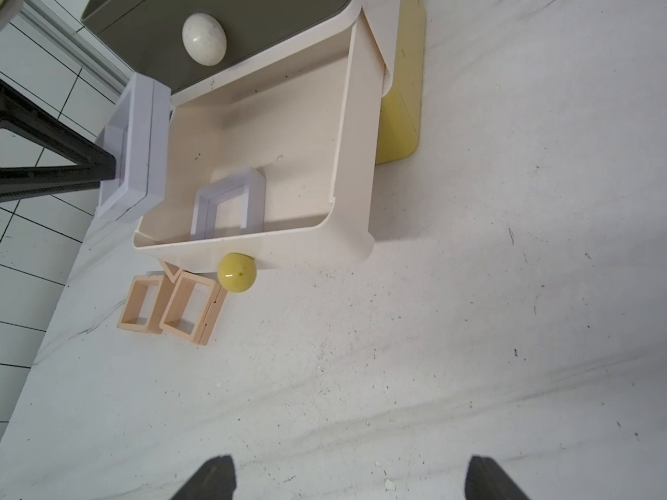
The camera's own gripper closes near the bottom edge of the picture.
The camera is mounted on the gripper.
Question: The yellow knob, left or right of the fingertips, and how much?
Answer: Left 8.7 cm.

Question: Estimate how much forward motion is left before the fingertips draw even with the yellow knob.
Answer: About 17.2 cm.

